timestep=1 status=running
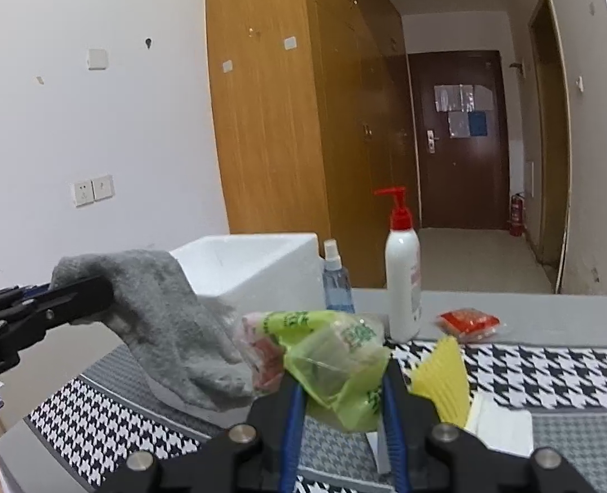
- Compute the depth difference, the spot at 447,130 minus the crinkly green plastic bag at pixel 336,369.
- 130 in
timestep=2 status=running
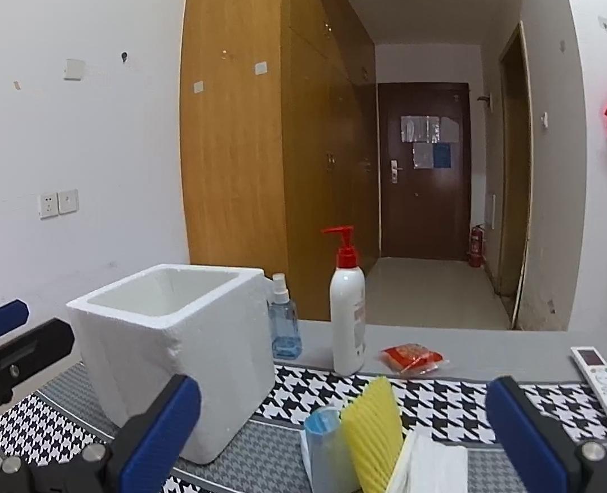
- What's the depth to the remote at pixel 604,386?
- 11 in
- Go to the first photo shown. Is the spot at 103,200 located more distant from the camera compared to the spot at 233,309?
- Yes
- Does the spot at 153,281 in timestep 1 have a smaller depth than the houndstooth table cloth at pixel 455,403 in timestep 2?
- Yes
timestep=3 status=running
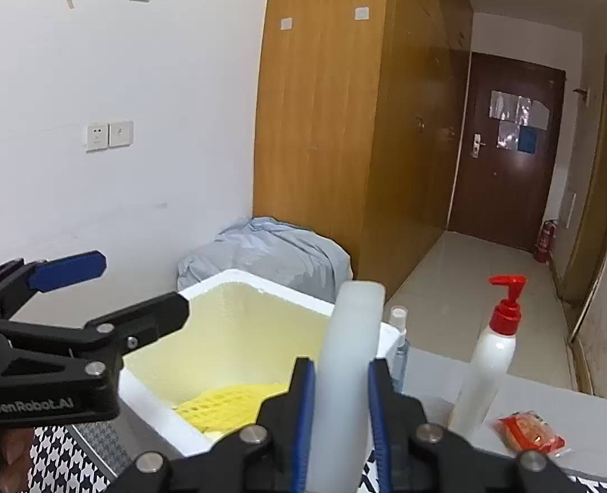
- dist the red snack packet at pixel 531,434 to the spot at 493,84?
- 145 in
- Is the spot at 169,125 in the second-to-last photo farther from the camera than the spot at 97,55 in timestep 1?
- Yes
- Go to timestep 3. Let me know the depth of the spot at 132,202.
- 44 in
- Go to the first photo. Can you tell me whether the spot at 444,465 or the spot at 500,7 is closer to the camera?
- The spot at 444,465
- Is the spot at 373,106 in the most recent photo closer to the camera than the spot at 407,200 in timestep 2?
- Yes
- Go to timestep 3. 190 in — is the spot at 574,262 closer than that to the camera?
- Yes
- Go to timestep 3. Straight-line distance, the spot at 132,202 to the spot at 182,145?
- 12 in
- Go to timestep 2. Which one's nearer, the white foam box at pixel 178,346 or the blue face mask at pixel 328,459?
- The blue face mask
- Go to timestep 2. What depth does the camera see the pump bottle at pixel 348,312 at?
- 17 in
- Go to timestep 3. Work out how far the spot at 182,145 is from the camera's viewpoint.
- 49 in
